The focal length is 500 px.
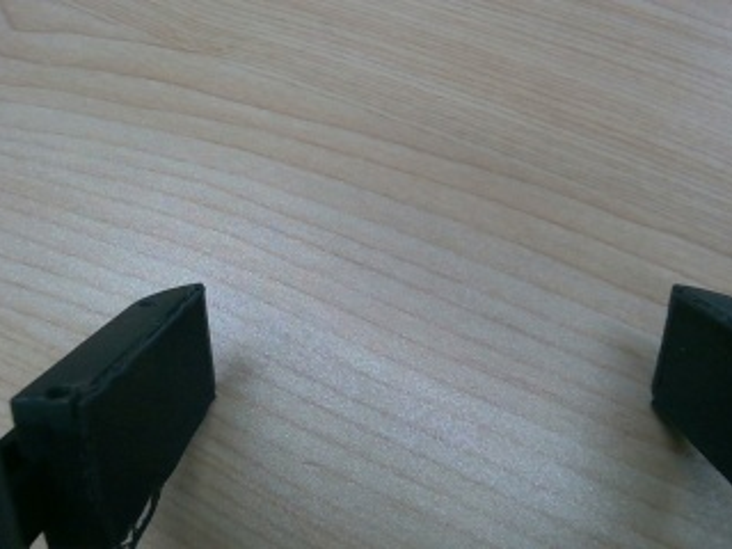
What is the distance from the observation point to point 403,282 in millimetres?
111

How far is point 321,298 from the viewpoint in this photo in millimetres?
110

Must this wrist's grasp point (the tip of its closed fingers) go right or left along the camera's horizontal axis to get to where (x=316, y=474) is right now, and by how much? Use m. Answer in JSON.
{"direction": "left", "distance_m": 0.023}

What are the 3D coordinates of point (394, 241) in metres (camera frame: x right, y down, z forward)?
(0.007, -0.008, 0.115)

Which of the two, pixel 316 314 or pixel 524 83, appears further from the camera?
pixel 524 83

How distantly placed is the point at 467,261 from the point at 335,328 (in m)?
0.033

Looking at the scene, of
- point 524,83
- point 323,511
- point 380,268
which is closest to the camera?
point 323,511

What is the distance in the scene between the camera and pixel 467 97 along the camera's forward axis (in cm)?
13.5

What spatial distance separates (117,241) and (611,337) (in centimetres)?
11.3

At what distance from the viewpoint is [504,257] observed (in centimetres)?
11.2

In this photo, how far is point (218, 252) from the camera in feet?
0.381

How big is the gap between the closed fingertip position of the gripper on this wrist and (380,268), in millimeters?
13

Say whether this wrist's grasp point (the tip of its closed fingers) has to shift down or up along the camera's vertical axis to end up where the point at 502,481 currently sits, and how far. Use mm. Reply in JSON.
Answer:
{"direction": "down", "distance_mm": 32}

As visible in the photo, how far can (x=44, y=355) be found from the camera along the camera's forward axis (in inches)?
4.20

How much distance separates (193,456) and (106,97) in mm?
102

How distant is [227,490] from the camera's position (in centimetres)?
9.4

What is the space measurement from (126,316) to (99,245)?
0.173 ft

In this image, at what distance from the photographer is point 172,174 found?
0.127 m

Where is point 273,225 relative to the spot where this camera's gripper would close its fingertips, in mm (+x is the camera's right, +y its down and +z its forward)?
(-36, -18, 7)

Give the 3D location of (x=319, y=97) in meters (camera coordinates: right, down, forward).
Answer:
(-0.013, -0.049, 0.137)

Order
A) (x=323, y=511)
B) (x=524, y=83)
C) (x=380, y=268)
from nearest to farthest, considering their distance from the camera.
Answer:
(x=323, y=511), (x=380, y=268), (x=524, y=83)

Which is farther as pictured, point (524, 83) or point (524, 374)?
point (524, 83)

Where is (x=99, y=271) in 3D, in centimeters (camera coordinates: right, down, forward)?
(-6.0, -0.1, 11.5)

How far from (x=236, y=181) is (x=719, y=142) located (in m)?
0.124

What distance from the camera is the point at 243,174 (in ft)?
0.412

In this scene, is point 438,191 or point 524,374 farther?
point 438,191

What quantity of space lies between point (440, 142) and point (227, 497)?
0.095 metres
